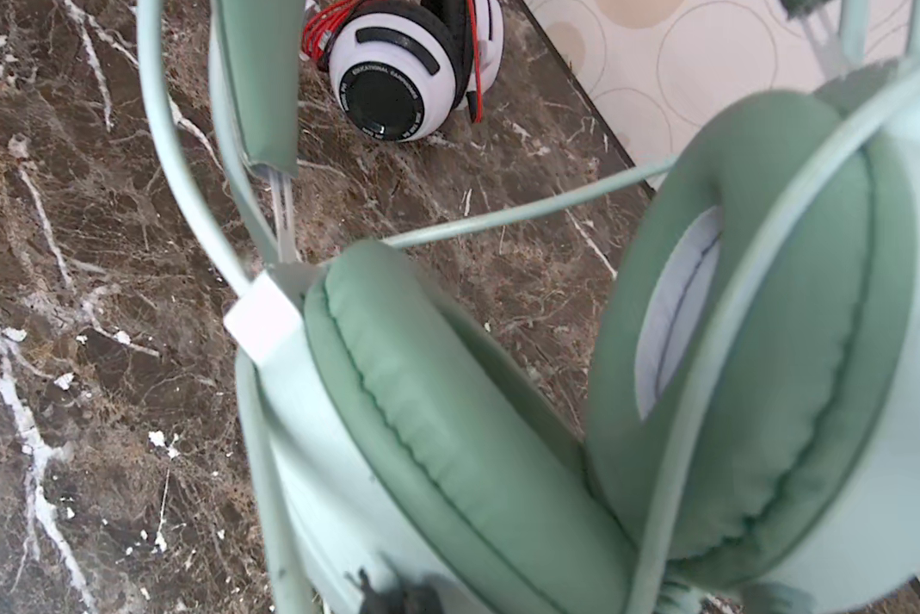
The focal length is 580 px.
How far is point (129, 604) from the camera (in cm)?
32.5
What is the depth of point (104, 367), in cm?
35.7
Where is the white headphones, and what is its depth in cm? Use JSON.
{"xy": [410, 60], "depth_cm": 40.5}
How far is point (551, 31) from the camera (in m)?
0.62
